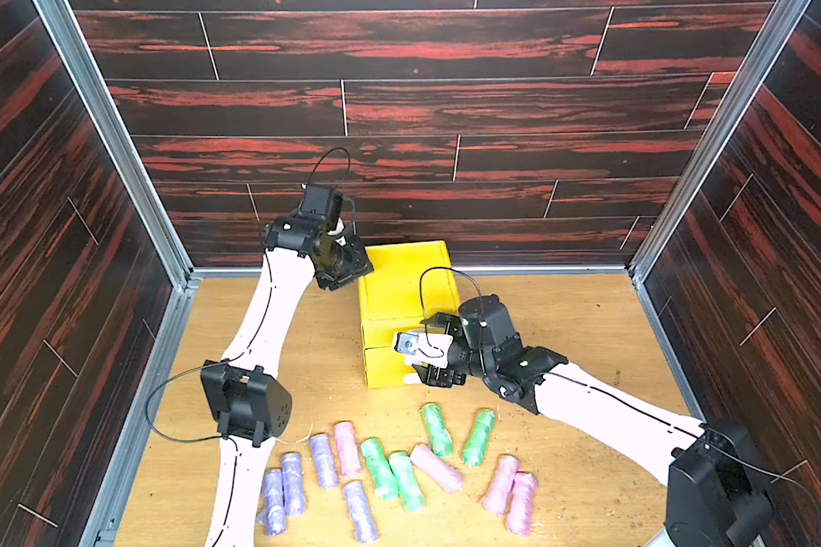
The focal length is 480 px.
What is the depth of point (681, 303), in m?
1.10
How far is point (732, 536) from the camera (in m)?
0.45
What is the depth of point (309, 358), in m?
1.07
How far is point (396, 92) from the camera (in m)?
0.89
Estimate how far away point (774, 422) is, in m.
0.82
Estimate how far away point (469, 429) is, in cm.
95.9
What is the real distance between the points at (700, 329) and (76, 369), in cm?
124.4
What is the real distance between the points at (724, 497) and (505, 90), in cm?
74.2
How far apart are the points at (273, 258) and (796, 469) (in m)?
0.90
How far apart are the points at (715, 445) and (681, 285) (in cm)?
71.3
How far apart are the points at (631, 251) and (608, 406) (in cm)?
84.5
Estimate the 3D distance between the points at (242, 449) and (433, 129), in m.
0.69
